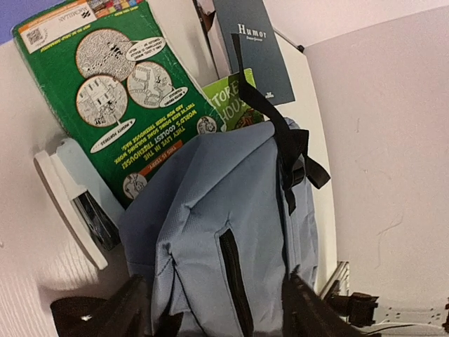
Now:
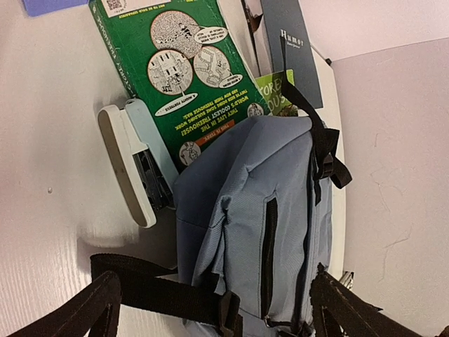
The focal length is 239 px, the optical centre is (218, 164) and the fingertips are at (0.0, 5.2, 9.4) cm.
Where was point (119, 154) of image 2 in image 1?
[57, 201]
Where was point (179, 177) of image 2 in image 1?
[123, 216]
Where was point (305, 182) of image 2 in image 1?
[274, 194]
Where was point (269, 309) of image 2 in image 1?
[252, 331]
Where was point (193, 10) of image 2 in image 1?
[123, 24]
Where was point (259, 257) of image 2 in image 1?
[226, 289]
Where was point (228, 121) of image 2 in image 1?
[175, 142]
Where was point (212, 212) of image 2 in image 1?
[155, 258]
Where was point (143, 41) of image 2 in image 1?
[69, 72]
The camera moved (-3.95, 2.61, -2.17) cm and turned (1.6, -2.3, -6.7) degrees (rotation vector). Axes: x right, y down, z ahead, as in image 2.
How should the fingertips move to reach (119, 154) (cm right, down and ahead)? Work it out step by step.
Same point in image 1: (57, 201)
Lens distortion: too large to triangulate
Depth by eye ≈ 17.5 cm
Right of the camera ≈ -7.7 cm
Down from the camera ≈ -0.8 cm
From the fingertips = (right, down, depth) − fingertips = (-7.7, -0.8, 17.5) − (0.0, 5.2, 9.4) = (-7.7, -6.0, 8.1) cm
Between the fingers? no
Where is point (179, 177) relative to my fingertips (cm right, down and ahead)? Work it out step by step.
Same point in image 1: (123, 216)
Lens distortion: too large to triangulate
Depth by eye ≈ 19.8 cm
Right of the camera = (x − centre x) × depth ÷ focal length = (179 − 218) × 19.8 ÷ 239 = -3.2 cm
Down from the camera = (y − centre y) × depth ÷ focal length = (177 − 164) × 19.8 ÷ 239 = 1.1 cm
From the fingertips = (right, down, depth) − fingertips = (-3.2, 1.1, 19.8) − (0.0, 5.2, 9.4) = (-3.2, -4.1, 10.4) cm
Between the fingers? no
